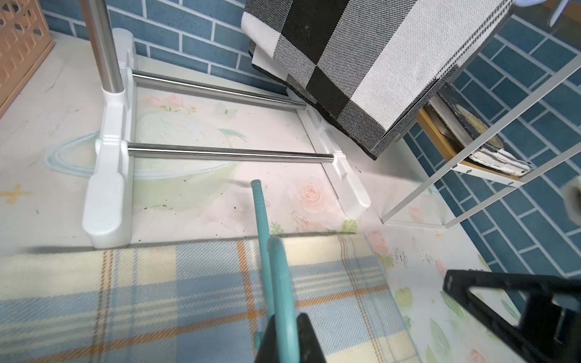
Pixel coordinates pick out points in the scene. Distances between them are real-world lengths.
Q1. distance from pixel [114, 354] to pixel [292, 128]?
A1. roughly 43.8 centimeters

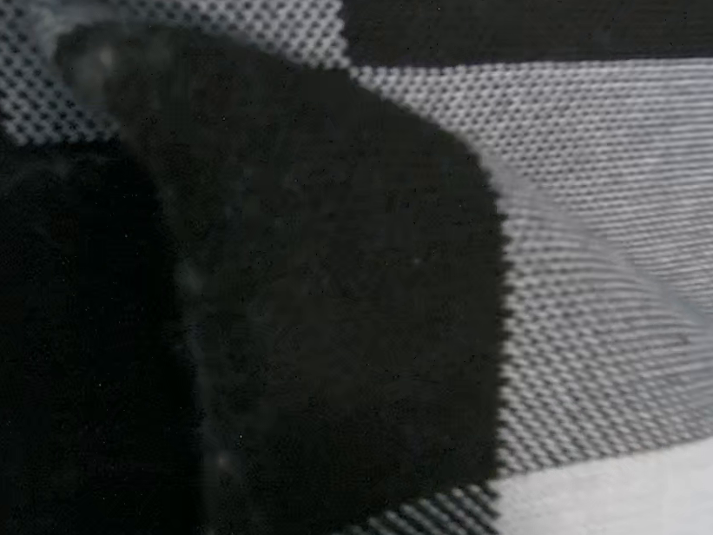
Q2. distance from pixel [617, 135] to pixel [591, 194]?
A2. roughly 1.1 centimeters

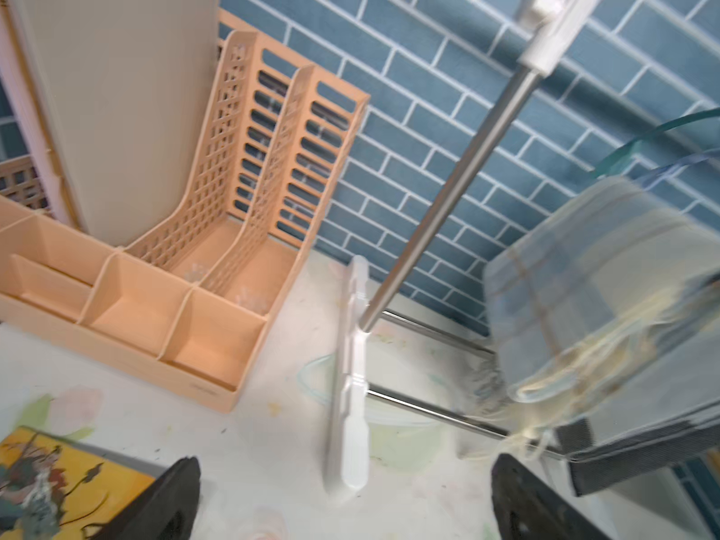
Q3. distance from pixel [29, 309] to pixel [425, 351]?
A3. roughly 51.9 centimeters

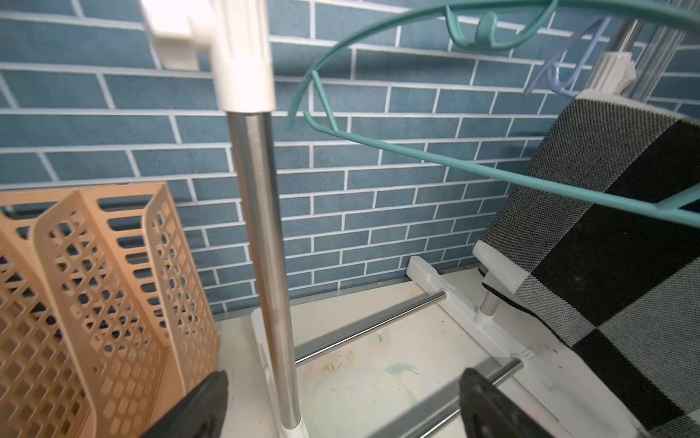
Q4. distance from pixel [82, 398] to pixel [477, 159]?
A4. roughly 73.1 centimeters

